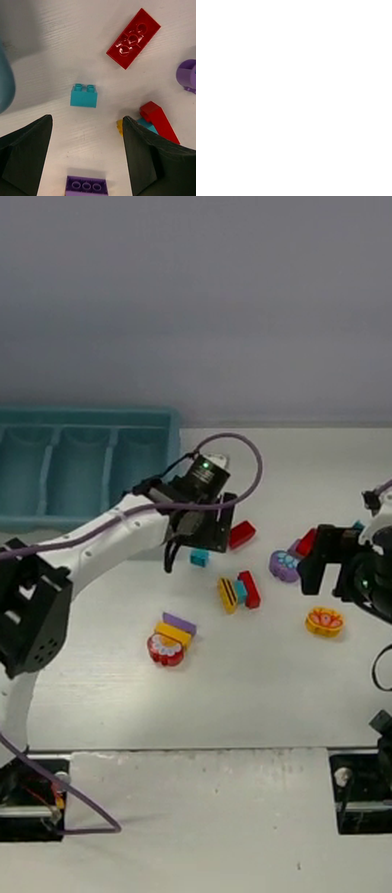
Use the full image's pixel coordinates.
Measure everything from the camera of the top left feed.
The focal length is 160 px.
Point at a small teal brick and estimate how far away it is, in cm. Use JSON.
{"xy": [84, 96], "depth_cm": 18.9}
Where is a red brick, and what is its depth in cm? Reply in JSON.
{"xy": [134, 39], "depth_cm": 18.5}
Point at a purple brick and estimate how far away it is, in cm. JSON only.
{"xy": [86, 186], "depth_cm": 24.2}
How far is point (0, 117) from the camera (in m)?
0.22
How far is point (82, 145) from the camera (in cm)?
24.0
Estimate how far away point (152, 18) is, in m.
0.18
